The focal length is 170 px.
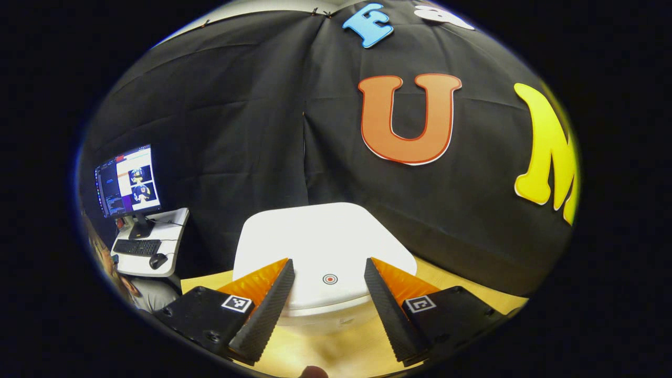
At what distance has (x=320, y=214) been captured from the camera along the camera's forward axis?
257 millimetres

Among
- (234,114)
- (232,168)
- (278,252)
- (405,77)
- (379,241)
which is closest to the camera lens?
(278,252)

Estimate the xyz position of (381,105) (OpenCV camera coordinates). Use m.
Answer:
(0.133, -0.284, 0.403)

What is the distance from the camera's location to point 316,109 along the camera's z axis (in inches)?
22.30

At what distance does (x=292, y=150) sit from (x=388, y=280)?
0.67 m

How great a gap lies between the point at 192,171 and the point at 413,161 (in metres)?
0.88

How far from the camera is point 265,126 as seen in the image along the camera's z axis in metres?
0.59

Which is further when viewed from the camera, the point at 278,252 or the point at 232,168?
the point at 232,168

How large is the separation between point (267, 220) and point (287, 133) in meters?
0.52

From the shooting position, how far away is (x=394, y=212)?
46.7cm

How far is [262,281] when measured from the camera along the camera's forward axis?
9.5cm

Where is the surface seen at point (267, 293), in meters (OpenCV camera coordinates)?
(-0.042, 0.070, 0.080)

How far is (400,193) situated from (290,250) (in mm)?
356

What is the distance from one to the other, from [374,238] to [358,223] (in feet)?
0.14

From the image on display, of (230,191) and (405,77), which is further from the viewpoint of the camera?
(230,191)

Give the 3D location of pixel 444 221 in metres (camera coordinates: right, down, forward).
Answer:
(0.276, 0.082, 0.354)

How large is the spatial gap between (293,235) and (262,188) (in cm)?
57.7

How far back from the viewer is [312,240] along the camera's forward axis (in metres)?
0.19

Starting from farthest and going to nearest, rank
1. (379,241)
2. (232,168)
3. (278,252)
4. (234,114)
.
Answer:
(232,168)
(234,114)
(379,241)
(278,252)

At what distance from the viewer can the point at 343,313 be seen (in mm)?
120

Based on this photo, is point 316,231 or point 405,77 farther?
point 405,77

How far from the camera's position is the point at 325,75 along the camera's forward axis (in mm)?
494

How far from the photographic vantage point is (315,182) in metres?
0.72
